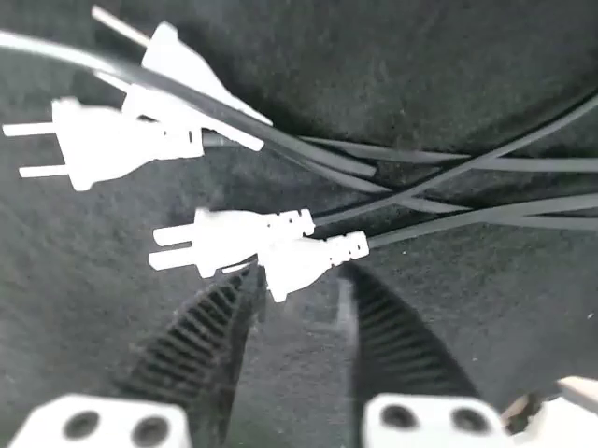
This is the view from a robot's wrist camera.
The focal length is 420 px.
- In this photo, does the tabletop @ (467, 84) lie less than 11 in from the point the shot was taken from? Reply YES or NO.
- YES
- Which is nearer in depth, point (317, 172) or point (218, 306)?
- point (218, 306)
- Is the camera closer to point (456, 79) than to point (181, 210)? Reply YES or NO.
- YES
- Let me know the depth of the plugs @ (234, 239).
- 5.6 in
